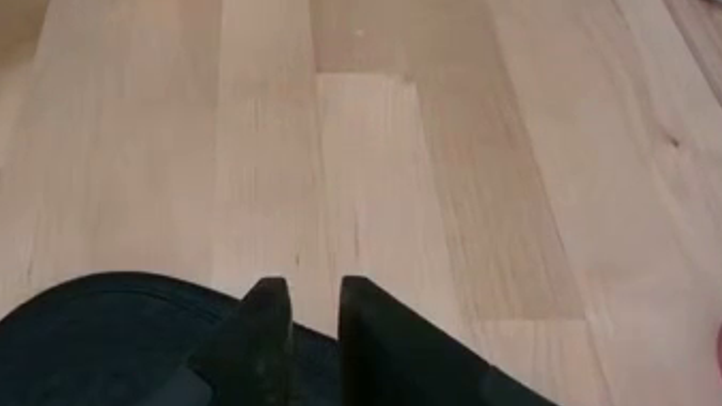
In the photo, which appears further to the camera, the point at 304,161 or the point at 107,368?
the point at 304,161

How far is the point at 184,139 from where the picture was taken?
0.304 m

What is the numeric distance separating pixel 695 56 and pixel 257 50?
218 mm

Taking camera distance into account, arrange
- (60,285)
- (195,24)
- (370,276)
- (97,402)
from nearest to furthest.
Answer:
1. (97,402)
2. (60,285)
3. (370,276)
4. (195,24)

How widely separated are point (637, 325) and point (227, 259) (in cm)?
15.6

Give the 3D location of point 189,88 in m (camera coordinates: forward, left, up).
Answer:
(0.322, 0.082, 0.055)

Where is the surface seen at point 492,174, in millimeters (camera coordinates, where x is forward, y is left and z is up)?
(312, -55, 13)

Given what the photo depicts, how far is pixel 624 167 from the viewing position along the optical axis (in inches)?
12.69

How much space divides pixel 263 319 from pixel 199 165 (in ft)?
0.720

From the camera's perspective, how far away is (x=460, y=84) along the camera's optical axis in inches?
13.48

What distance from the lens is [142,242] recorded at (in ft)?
0.885

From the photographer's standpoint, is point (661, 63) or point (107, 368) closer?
point (107, 368)

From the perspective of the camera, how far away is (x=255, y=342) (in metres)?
0.079

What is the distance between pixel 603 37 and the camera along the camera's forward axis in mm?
373

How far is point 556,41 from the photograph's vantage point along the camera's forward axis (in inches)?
14.46

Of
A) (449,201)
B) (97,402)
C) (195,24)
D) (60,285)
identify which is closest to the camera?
(97,402)

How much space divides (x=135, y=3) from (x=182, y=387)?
0.330 m

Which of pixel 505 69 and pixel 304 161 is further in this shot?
pixel 505 69

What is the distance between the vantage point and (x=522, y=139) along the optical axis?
32.6 cm

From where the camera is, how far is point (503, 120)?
331 mm

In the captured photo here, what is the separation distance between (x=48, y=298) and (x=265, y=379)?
7.82 inches

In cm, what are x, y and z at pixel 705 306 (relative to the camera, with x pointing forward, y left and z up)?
(28.6, -12.8, -3.9)

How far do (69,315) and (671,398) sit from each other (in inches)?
8.42
